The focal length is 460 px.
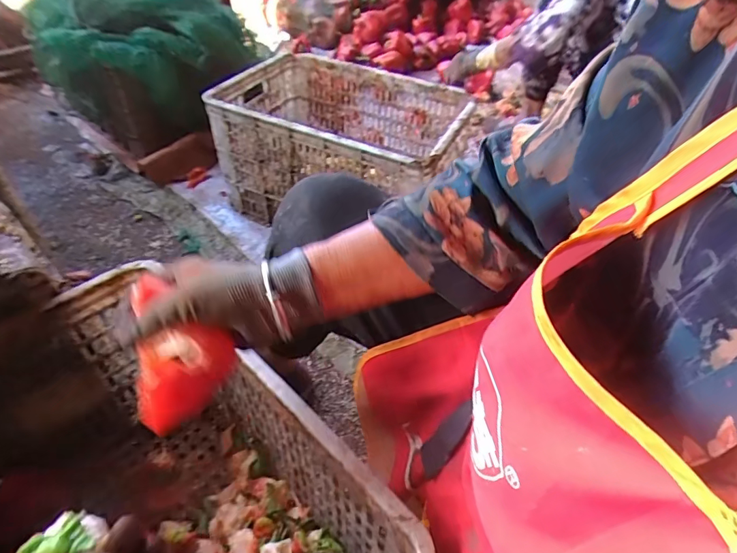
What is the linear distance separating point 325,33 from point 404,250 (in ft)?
5.78

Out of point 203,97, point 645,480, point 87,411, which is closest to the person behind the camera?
point 645,480

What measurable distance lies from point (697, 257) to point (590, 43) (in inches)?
46.67

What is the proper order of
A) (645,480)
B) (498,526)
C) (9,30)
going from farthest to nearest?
(9,30) > (498,526) > (645,480)

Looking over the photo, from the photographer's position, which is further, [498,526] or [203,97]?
[203,97]

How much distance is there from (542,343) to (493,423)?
0.07 m

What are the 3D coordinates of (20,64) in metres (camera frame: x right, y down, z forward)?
(-1.103, -0.673, 1.451)

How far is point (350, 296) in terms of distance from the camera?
366mm

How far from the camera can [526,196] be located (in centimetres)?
31.2

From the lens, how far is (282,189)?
3.347ft

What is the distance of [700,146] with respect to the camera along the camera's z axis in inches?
7.59

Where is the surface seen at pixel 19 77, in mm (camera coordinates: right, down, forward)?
(-1132, -644, 1483)

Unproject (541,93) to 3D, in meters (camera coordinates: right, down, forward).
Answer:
(0.502, -0.531, 1.329)

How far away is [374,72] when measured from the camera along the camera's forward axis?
110.9cm

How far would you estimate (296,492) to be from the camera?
2.045 feet

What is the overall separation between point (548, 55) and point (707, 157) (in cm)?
97.4

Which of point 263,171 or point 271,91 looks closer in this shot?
point 263,171

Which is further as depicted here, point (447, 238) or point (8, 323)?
point (8, 323)

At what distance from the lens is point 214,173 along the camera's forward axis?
4.075ft

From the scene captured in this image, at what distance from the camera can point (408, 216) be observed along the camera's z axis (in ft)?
1.18

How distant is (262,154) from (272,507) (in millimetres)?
706

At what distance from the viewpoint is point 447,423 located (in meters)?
0.40

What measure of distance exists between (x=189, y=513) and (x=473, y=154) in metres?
1.15
